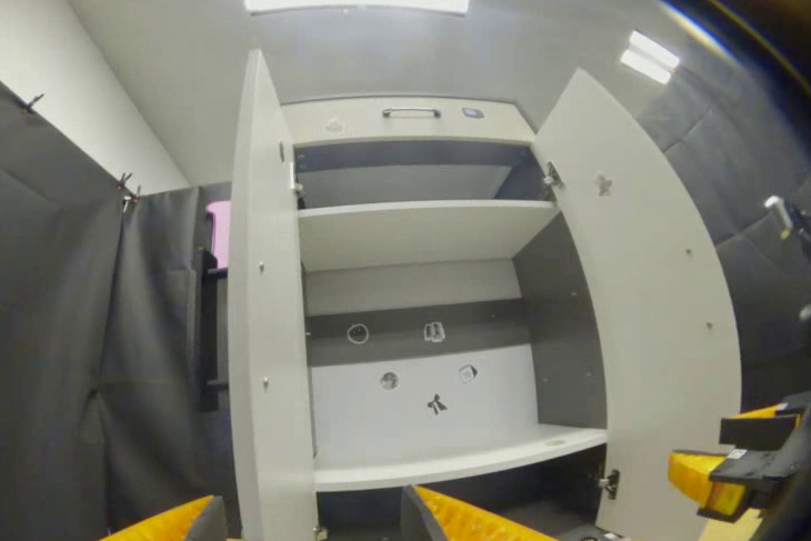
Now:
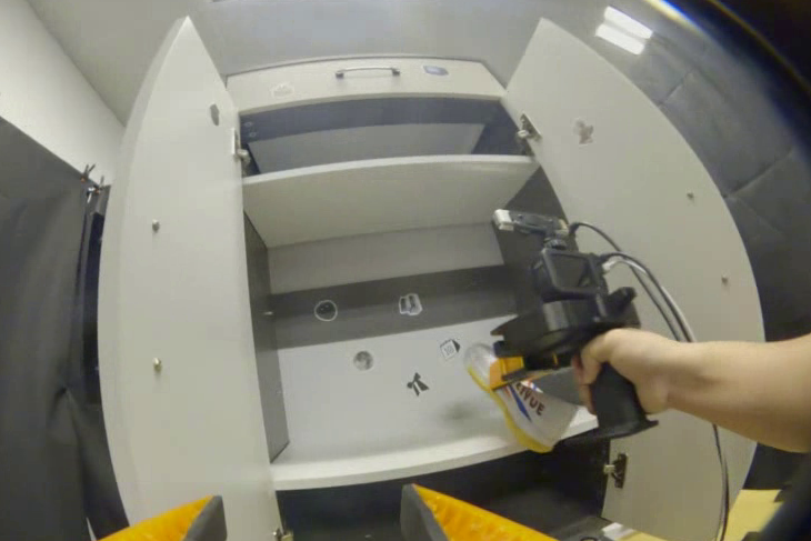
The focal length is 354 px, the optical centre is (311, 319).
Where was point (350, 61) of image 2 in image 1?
[395, 99]
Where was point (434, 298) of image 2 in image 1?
[457, 327]
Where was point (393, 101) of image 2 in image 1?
[434, 144]
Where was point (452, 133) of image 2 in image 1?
[482, 174]
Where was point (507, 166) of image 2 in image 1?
[531, 210]
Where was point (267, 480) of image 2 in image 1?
[311, 482]
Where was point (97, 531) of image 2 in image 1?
[110, 531]
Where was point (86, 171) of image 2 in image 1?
[123, 179]
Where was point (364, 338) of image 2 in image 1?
[392, 360]
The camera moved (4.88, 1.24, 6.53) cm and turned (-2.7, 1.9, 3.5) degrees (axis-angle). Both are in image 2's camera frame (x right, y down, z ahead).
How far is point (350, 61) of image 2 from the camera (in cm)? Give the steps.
Same point in image 1: (395, 99)
Lens distortion: too large to triangulate
Estimated depth ≈ 54.1 cm
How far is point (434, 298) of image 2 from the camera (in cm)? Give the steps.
Same point in image 1: (457, 327)
Lens distortion: too large to triangulate
Estimated depth ≈ 66.6 cm
